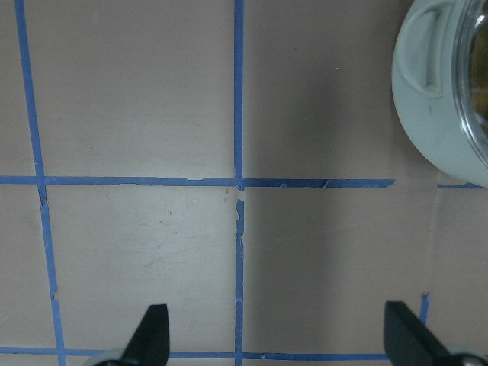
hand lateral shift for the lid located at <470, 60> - 0.156 meters to the right
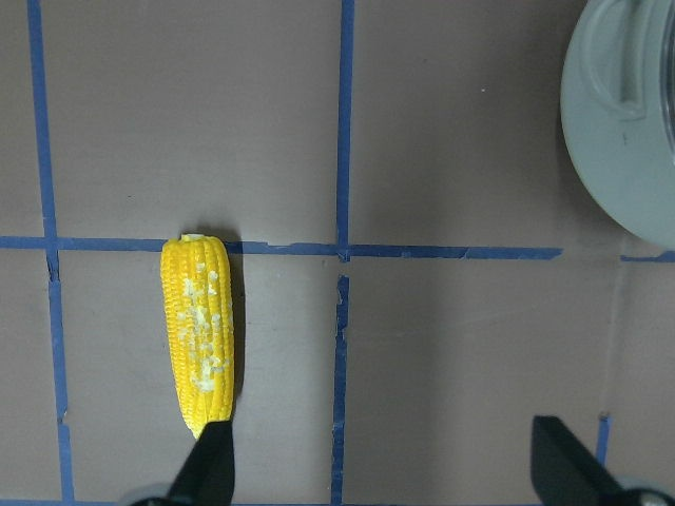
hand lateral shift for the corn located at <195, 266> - 0.122 meters to the left
